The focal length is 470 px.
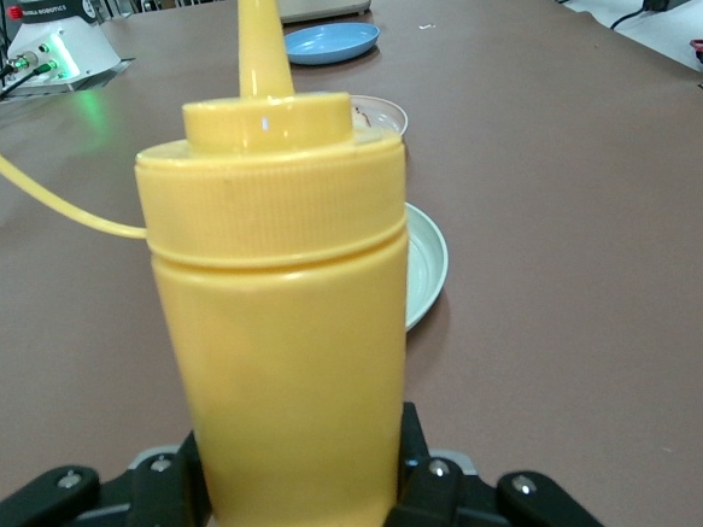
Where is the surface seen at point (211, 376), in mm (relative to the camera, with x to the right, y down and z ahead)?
(-27, 22, 91)

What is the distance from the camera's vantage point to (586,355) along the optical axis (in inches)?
11.52

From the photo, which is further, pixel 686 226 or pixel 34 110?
pixel 34 110

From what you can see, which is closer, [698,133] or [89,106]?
[698,133]

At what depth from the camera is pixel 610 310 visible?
31.8 centimetres

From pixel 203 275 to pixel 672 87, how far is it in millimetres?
689

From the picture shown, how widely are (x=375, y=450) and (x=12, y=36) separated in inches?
45.16

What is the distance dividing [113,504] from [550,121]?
1.866 feet

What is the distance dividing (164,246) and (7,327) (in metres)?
0.390

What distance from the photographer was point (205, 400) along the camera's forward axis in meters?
0.095

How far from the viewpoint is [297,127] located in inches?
3.06

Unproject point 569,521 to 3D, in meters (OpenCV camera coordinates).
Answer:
(0.044, 0.053, 0.095)

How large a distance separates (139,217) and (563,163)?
44.1cm

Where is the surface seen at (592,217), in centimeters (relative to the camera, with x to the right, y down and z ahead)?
(20.5, -3.9, 39.6)

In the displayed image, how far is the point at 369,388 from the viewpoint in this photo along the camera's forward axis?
9.7 centimetres

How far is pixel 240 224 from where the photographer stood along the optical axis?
0.076m

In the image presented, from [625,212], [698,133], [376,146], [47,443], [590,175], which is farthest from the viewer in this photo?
[698,133]

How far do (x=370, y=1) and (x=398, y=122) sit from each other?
673mm

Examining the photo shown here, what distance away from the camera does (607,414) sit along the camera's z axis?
0.261 m

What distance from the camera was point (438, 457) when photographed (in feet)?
0.393

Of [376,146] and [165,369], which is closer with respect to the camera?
[376,146]

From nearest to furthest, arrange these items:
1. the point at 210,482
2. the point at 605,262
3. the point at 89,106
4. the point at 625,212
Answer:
the point at 210,482, the point at 605,262, the point at 625,212, the point at 89,106

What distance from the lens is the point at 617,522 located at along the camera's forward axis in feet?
0.720
